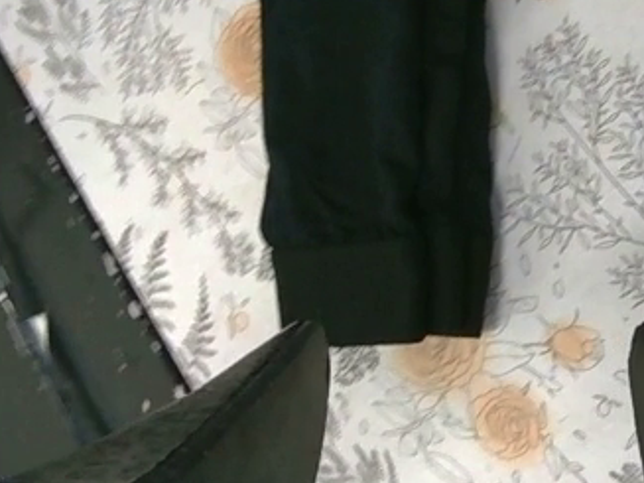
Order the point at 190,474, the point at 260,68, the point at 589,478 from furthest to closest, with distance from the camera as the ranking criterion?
the point at 260,68, the point at 589,478, the point at 190,474

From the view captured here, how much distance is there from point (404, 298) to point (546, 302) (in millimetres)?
52

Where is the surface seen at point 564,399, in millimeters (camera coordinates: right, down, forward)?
(88, 57, 300)

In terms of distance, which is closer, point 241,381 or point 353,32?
point 241,381

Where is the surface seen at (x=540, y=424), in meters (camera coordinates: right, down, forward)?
(0.080, 0.067, 0.305)

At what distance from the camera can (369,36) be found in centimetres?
31.7

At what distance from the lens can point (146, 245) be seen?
1.327 ft

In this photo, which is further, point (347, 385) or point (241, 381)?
point (347, 385)

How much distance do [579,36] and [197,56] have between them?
173mm

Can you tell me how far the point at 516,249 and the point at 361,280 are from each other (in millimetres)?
59

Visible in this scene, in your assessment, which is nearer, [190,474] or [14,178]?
[190,474]

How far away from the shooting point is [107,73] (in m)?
0.419

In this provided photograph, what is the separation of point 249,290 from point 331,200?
6.8 centimetres

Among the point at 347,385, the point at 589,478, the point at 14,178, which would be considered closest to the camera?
the point at 589,478

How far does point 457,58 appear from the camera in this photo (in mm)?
304

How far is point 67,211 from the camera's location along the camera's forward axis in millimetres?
430

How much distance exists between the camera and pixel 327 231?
0.325 meters

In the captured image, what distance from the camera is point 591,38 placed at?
0.973ft

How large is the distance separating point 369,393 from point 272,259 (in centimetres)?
6.6

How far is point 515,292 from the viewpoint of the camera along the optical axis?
0.311m

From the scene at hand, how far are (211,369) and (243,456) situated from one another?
287mm

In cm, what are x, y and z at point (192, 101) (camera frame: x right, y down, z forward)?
(-5.5, -6.2, 39.2)

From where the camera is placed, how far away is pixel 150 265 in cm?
40.3
